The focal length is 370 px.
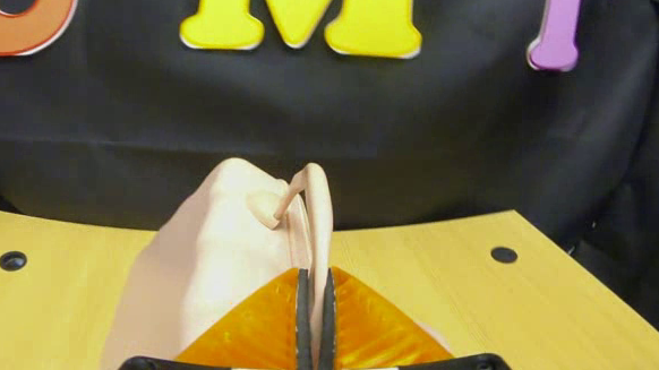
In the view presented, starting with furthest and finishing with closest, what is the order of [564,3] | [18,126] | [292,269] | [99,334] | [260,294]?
[564,3]
[18,126]
[99,334]
[292,269]
[260,294]

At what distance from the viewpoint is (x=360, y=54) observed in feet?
1.472

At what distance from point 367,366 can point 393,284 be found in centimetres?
43.6

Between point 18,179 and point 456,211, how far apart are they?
0.785 meters

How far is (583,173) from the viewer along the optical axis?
2.223 feet

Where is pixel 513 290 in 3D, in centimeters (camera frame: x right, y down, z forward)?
(27.6, 19.6, 48.0)

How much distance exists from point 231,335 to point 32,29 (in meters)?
0.530

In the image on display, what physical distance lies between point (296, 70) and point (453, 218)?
1.420 feet

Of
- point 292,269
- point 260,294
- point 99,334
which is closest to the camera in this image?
point 260,294

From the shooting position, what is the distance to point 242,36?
40.5cm

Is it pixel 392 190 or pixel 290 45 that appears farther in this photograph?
pixel 392 190

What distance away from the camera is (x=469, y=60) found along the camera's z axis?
1.586 ft

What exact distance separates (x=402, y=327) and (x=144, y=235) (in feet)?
1.710

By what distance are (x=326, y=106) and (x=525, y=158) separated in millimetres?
414

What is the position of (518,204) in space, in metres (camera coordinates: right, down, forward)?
(0.392, 0.062, 0.683)

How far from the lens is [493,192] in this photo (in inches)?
25.53

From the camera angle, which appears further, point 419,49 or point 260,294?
point 419,49

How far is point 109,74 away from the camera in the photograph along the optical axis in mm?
394

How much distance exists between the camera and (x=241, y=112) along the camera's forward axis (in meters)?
0.459

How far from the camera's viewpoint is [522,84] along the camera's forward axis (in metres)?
0.526

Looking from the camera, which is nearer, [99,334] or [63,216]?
[99,334]

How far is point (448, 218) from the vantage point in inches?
25.91

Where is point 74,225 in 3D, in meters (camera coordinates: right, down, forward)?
(-0.428, 0.102, 0.499)
